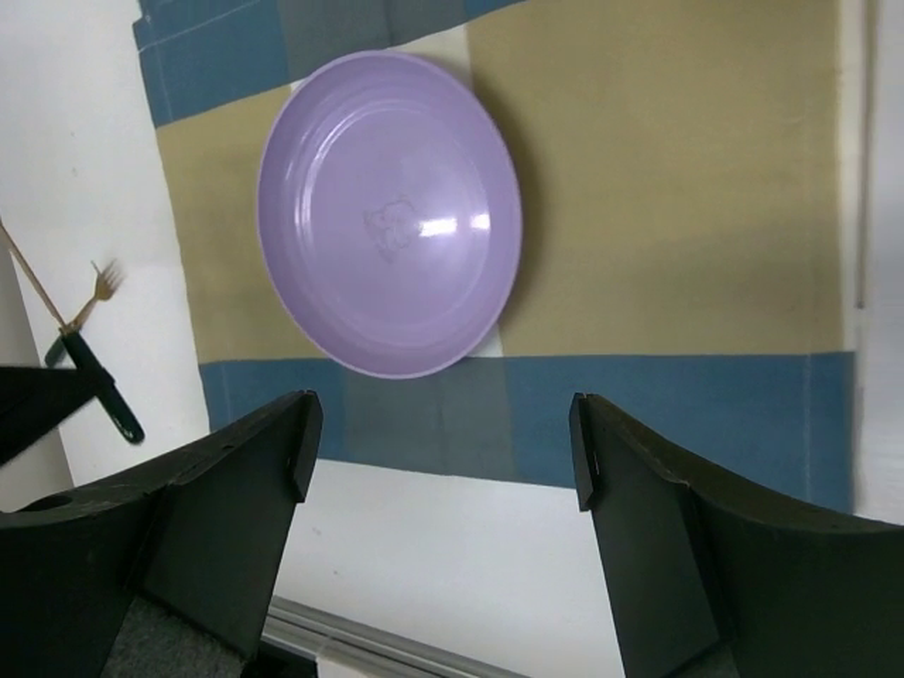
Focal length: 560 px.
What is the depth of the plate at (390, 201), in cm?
33.9
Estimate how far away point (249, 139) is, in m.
0.406
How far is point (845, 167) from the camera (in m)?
0.251
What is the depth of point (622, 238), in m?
0.302
